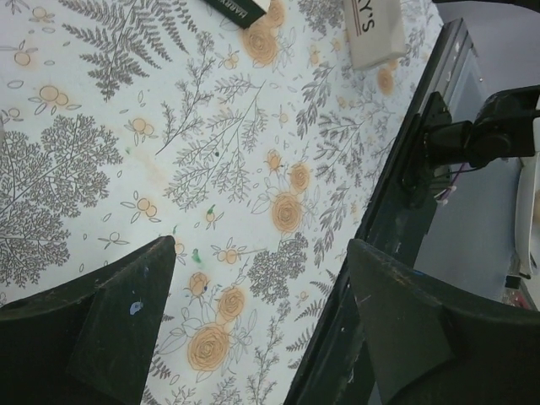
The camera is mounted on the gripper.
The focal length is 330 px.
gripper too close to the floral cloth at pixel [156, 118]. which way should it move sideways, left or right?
right

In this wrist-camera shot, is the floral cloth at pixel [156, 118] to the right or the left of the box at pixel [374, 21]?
left

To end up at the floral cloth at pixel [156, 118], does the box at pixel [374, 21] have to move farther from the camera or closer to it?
closer

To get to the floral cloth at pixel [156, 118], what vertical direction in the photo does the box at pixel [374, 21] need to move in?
down

